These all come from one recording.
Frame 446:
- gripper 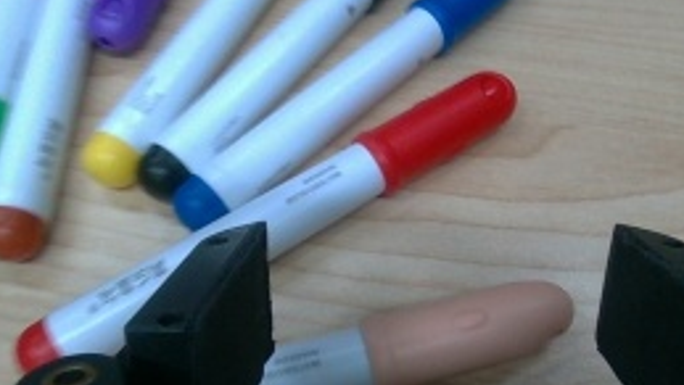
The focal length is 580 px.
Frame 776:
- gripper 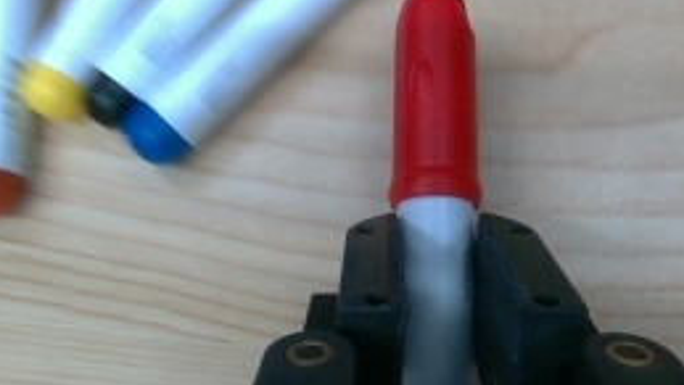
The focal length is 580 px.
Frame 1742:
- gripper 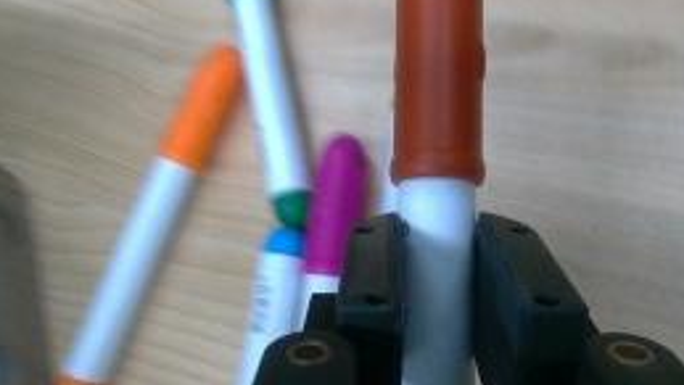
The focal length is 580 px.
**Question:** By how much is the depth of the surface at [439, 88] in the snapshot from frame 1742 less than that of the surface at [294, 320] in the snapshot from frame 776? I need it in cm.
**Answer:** 2.6 cm

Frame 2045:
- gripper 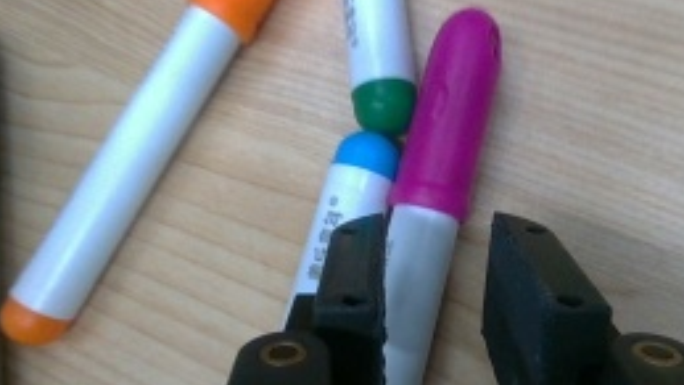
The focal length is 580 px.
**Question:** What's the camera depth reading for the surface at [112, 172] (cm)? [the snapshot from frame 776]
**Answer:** approximately 14.4 cm

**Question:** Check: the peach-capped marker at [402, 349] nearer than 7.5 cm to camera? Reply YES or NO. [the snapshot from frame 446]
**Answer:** NO

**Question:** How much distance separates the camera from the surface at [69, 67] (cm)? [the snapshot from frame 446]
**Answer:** approximately 16.9 cm

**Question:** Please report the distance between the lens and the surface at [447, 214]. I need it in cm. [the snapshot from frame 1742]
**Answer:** approximately 9.6 cm

